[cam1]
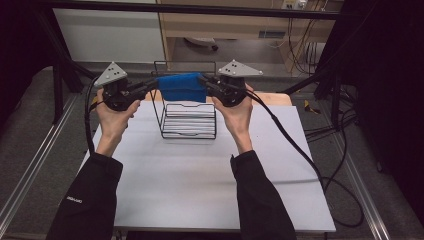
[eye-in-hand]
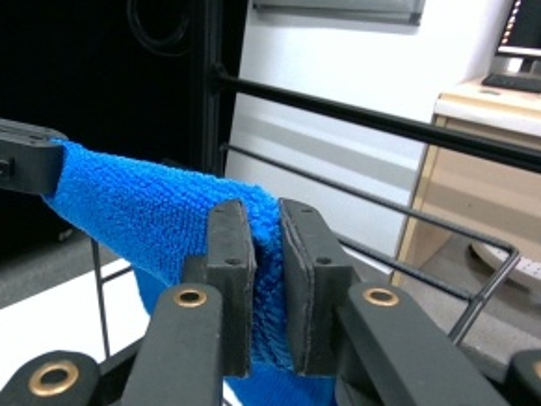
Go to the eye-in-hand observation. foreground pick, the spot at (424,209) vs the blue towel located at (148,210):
blue towel located at (148,210)
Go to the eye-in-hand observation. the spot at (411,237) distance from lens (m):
1.48
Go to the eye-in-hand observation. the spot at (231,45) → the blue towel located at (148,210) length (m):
1.61
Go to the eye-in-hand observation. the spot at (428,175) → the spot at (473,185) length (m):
0.13
